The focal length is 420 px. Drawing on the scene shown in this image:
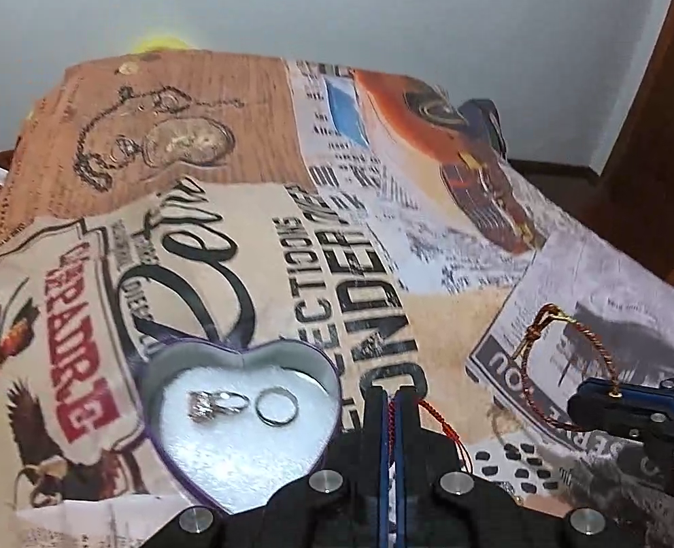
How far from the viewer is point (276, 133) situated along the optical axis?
56.6 cm

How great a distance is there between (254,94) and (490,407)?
57.0 centimetres

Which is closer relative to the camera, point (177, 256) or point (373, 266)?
point (177, 256)

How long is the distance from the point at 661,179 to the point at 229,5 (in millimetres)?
1949

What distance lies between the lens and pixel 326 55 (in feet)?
4.291

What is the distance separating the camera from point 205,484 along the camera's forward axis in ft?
0.524

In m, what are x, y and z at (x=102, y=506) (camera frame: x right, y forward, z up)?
(-0.124, 0.163, -0.113)

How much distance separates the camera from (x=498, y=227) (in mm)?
470

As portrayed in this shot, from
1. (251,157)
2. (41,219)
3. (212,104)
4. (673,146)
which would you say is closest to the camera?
(41,219)

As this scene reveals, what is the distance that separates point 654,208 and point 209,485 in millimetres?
2132

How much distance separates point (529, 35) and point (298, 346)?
5.681ft

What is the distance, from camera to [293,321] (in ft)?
0.843

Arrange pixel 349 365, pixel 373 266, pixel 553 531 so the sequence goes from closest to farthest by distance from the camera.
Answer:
pixel 553 531, pixel 349 365, pixel 373 266

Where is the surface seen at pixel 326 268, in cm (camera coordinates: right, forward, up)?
(-0.7, 28.5, 0.4)

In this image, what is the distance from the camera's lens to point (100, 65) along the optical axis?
1.806ft

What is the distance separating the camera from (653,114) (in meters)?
1.480

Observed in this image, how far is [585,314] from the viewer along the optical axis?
0.314 metres

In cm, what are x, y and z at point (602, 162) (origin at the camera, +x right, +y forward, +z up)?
(140.7, 187.1, 62.9)

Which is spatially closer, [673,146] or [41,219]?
[41,219]

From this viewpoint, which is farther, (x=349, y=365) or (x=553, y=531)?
(x=349, y=365)

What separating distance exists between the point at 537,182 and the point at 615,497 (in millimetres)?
1910

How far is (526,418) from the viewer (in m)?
0.243

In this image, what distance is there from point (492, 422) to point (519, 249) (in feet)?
0.759
